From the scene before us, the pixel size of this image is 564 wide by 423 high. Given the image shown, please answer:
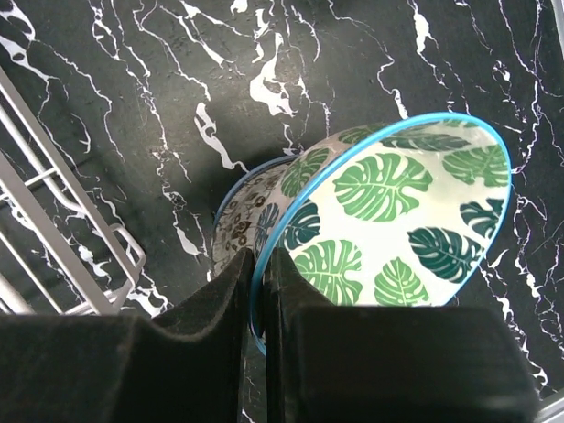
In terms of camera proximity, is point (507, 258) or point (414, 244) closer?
point (414, 244)

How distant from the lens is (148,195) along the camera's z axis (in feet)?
0.88

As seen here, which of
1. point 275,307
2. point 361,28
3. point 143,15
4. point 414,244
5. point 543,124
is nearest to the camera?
point 275,307

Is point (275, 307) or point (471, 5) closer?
point (275, 307)

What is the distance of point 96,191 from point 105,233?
0.190 feet

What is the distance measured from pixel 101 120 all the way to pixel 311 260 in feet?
0.59

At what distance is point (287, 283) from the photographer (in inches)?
3.97

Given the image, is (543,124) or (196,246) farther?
(543,124)

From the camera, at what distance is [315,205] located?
0.17 meters

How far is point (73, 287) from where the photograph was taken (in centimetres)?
27.3

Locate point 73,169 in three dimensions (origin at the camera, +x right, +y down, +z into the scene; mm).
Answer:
(-148, -30, 254)

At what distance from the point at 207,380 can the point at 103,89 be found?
246 mm

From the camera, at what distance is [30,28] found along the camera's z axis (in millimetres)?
231

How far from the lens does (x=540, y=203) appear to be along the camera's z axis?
0.33 meters

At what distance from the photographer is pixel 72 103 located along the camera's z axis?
0.24m

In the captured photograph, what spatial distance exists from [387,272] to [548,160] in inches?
9.28

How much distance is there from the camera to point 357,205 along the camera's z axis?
184 millimetres

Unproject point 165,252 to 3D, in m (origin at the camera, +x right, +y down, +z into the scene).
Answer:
(-0.091, 0.032, 0.279)

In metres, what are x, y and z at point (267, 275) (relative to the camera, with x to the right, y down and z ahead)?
(-0.005, 0.021, 0.117)

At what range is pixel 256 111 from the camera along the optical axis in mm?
267

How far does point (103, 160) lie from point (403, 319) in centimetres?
26.7

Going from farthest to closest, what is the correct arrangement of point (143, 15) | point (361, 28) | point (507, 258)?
point (507, 258), point (361, 28), point (143, 15)

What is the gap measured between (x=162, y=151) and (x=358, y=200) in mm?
153
